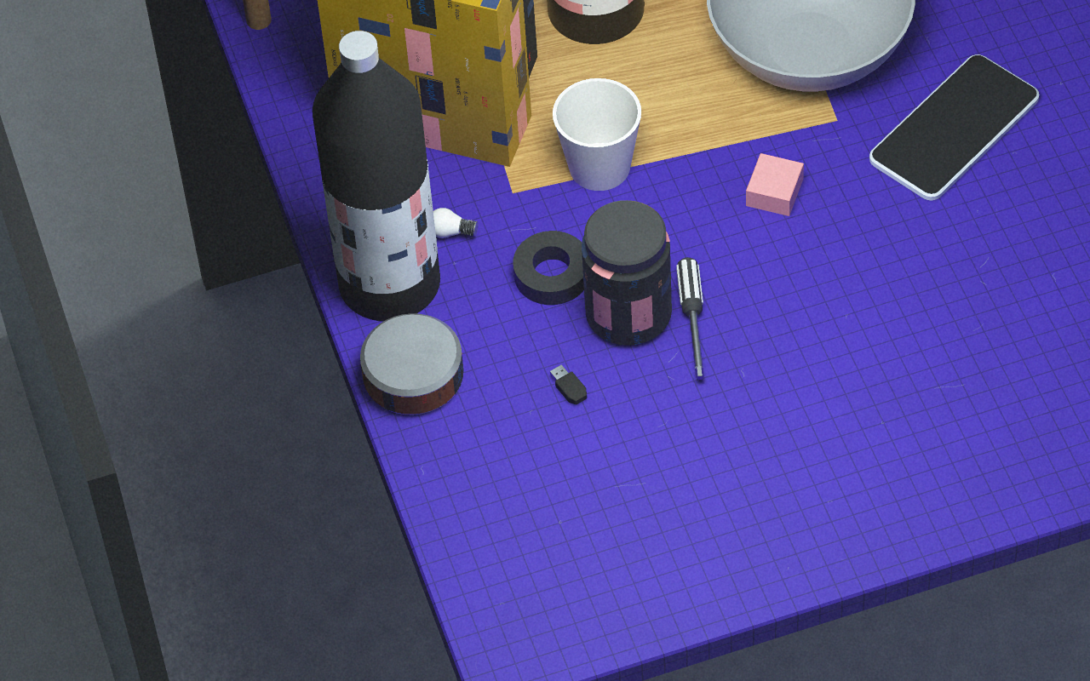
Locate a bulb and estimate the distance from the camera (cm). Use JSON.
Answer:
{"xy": [452, 224], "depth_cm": 311.6}

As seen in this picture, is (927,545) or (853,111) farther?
(853,111)

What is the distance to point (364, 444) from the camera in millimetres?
4119

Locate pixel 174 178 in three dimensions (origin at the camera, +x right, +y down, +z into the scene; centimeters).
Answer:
(-44.6, -19.5, 435.7)

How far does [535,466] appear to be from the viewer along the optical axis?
2.991m

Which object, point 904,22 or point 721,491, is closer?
point 721,491

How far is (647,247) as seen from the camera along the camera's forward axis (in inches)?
117.02

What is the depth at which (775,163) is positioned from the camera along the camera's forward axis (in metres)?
3.137

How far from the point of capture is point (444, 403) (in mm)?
3024

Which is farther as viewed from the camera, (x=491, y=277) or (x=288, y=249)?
(x=288, y=249)

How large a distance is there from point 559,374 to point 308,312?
1231 mm

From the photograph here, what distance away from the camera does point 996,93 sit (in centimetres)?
319.0

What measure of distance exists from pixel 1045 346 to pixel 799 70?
0.362 m

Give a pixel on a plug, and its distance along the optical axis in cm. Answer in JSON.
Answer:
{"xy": [569, 385], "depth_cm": 302.6}

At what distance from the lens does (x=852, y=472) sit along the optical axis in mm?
2973

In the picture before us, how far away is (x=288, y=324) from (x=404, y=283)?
1.191 m

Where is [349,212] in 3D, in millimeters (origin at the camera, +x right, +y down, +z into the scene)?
(-160, -105, 2968)

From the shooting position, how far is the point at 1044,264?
308.9 centimetres

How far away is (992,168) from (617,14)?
0.362 m
